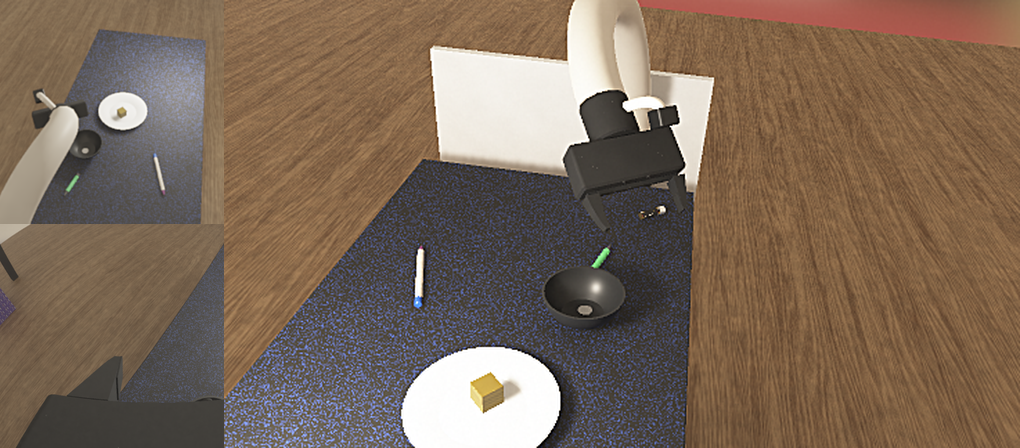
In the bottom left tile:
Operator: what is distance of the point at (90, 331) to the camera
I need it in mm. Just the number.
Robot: 1231
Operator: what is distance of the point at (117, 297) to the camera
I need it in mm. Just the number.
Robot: 1369
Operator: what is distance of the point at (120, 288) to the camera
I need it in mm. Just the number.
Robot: 1415
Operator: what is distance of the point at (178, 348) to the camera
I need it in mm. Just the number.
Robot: 302
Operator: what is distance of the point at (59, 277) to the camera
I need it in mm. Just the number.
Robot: 1668
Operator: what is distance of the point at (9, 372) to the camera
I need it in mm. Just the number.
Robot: 1167
